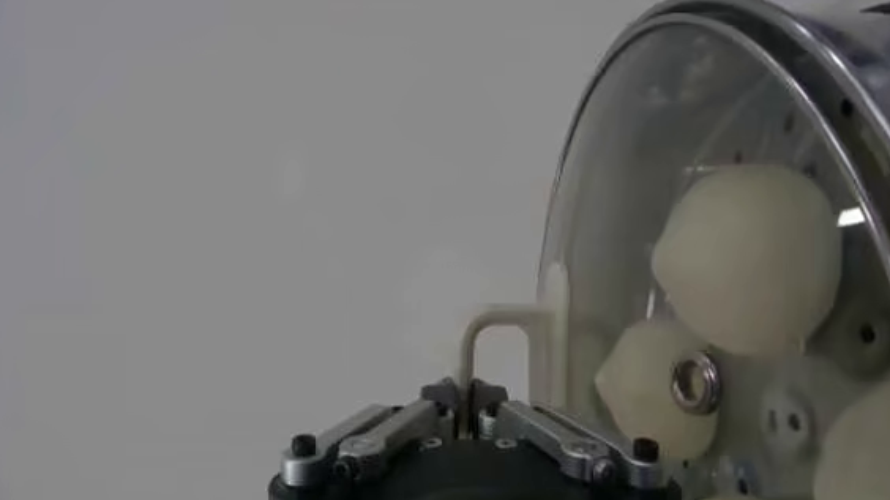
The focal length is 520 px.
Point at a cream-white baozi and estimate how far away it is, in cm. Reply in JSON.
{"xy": [747, 250], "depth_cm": 16.7}
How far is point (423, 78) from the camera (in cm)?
58.7
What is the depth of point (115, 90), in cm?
55.2
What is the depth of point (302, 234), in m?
0.558
